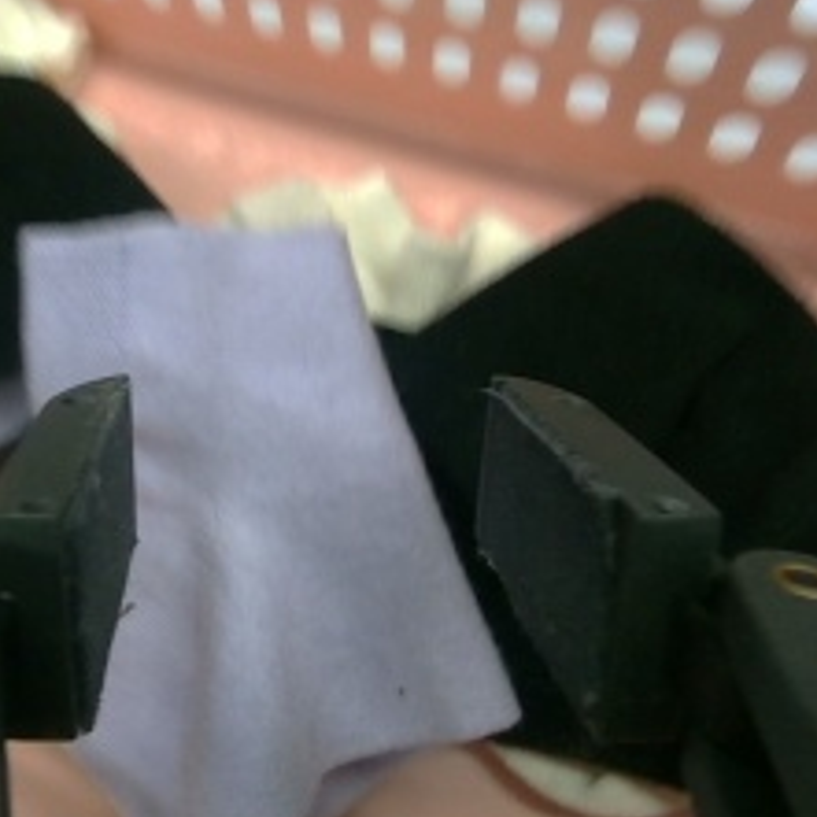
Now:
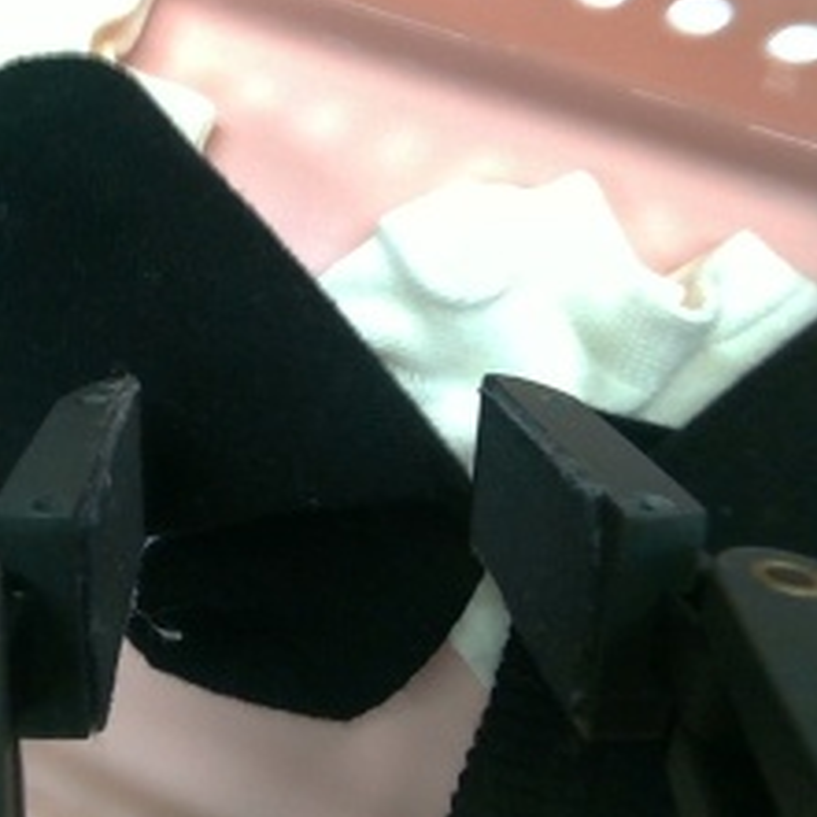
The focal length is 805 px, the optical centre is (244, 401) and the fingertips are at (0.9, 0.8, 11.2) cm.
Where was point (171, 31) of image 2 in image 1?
[98, 87]
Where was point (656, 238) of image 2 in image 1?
[435, 217]
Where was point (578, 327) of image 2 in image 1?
[373, 267]
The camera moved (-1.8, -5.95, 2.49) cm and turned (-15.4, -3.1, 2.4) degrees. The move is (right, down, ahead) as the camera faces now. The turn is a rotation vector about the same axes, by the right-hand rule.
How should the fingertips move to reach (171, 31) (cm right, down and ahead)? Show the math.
Same point in image 1: (98, 87)
Lens distortion: small
Without the rotation = (98, 87) rotated by (15.4, 3.1, -2.4) degrees = (103, -187)
Parallax in y = -187 - 31 = -218 px
Pixels from centre = -187 - 401 = -588 px
Depth = (focal length · move down - pixels from centre · move ahead) / parallax = (805 · (-5.95) - (-588) · 2.49) / (-218) = (-4789.75 - (-1464.12)) / (-218) = -3325.63 / (-218) = 15.3 cm
Right of the camera = (x - centre x) · depth / focal length = (171 - 244) · 15.3 / 805 = -1.4 cm
Down from the camera = (y - centre y) · depth / focal length = (31 - 401) · 15.3 / 805 = -7.0 cm
From the fingertips = (right, down, depth) - fingertips = (-1.4, -7.0, 15.3) - (0.9, 0.8, 11.2) = (-2.3, -7.8, 4.1) cm
Would closing now pinch that exact spot? no
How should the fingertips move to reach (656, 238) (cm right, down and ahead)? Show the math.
Same point in image 1: (435, 217)
Lens distortion: small
Without the rotation = (435, 217) rotated by (15.4, 3.1, -2.4) degrees = (492, -47)
Parallax in y = -47 - 238 = -285 px
Pixels from centre = -47 - 401 = -448 px
Depth = (focal length · move down - pixels from centre · move ahead) / parallax = (805 · (-5.95) - (-448) · 2.49) / (-285) = (-4789.75 - (-1115.52)) / (-285) = -3674.23 / (-285) = 12.9 cm
Right of the camera = (x - centre x) · depth / focal length = (656 - 244) · 12.9 / 805 = 6.6 cm
Down from the camera = (y - centre y) · depth / focal length = (238 - 401) · 12.9 / 805 = -2.6 cm
From the fingertips = (right, down, depth) - fingertips = (6.6, -2.6, 12.9) - (0.9, 0.8, 11.2) = (5.7, -3.4, 1.7) cm
Would closing now pinch that exact spot? no
